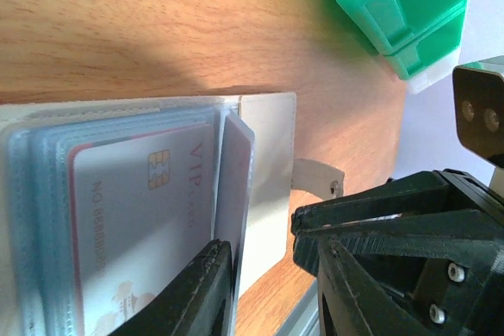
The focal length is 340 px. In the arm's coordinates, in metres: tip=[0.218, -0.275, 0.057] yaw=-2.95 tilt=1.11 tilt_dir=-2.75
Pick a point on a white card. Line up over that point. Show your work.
White card: at (142, 220)
Spot straight below the gripper: (177, 227)
Error right in the image ≈ -0.013 m
Error up in the image ≈ 0.010 m
Image right, in the arm's axes = (cos(yaw), sin(yaw)) = (cos(-2.95), sin(-2.95)) = (-0.982, -0.190)
Image up, in the arm's axes = (-sin(yaw), cos(yaw)) = (0.190, -0.982)
Move = error right × image right + error up × image up = -0.013 × (-0.982, -0.190) + 0.010 × (0.190, -0.982) = (0.015, -0.007) m
Target = tip + move = (0.218, -0.275) + (0.015, -0.007) = (0.233, -0.282) m
Length of the move = √(0.015² + (-0.007)²) = 0.017 m
Lined up already (within 0.02 m)? 0.017 < 0.02, so yes
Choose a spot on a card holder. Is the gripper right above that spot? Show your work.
Card holder: at (269, 138)
Spot straight below the gripper: (177, 227)
Error right in the image ≈ 0.073 m
Error up in the image ≈ 0.012 m
Image right, in the arm's axes = (cos(yaw), sin(yaw)) = (cos(-2.95), sin(-2.95)) = (-0.982, -0.190)
Image up, in the arm's axes = (-sin(yaw), cos(yaw)) = (0.190, -0.982)
Move = error right × image right + error up × image up = 0.073 × (-0.982, -0.190) + 0.012 × (0.190, -0.982) = (-0.069, -0.026) m
Target = tip + move = (0.218, -0.275) + (-0.069, -0.026) = (0.149, -0.301) m
Length of the move = √((-0.069)² + (-0.026)²) = 0.074 m
Lined up (within 0.02 m)? 0.074 ≥ 0.02, so no
